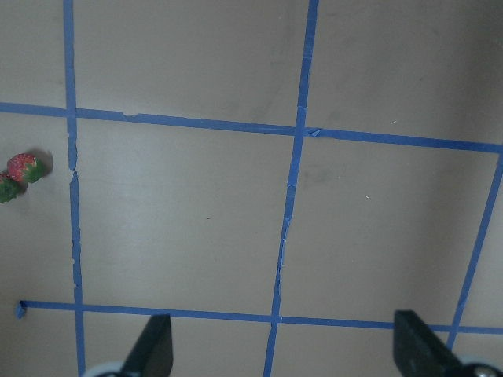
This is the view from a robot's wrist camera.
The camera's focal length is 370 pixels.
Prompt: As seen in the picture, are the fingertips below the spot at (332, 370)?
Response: no

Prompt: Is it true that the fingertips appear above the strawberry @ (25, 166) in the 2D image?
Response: no

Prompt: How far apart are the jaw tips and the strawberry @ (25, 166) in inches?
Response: approximately 13.1 inches

